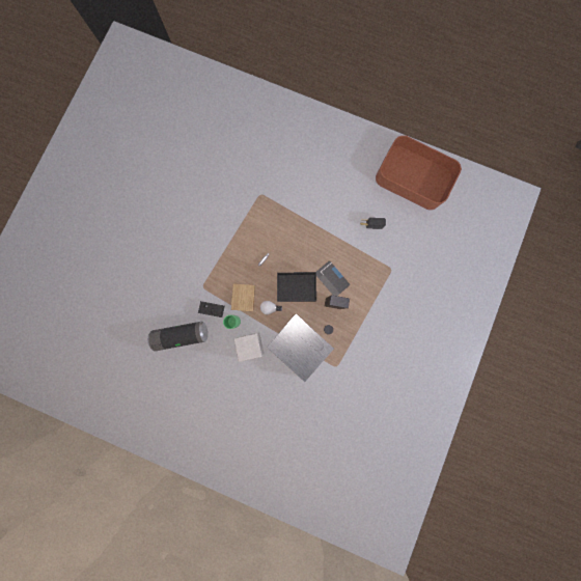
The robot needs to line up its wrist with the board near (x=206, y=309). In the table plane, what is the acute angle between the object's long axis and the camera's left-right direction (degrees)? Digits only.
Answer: 11
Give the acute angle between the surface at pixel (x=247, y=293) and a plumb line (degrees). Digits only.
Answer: 90
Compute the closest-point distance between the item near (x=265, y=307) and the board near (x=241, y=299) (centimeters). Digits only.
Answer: 2.0
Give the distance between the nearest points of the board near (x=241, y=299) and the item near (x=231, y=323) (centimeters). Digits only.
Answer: 1.2
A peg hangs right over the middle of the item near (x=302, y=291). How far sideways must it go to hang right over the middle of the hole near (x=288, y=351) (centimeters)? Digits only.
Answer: 15.9
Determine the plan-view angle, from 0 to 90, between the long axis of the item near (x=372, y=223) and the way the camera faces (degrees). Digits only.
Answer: 86
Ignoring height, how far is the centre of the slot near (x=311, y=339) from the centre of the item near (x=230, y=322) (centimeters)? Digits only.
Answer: 20.3
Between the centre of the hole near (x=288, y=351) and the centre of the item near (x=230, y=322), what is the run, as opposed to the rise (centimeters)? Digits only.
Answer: 15.9
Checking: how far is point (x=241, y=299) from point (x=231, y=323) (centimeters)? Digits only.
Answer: 6.7
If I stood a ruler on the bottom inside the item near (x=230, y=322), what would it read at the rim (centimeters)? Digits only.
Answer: 4.7
